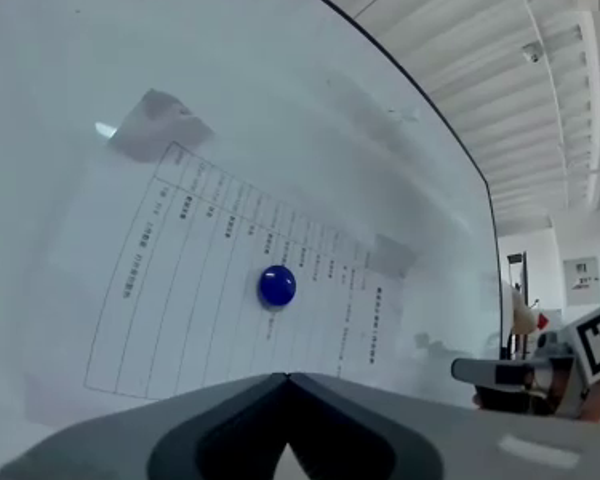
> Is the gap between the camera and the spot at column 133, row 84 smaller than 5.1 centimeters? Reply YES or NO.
NO
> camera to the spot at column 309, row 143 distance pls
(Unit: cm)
About 21.9 centimeters from the camera.
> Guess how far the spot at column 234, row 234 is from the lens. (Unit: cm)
It's roughly 15.5 centimeters from the lens.
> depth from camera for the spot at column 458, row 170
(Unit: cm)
The camera is 53.1 centimeters from the spot at column 458, row 170.
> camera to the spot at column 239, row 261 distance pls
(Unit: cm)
Looks like 15.4 centimeters.
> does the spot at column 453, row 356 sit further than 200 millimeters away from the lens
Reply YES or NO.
YES
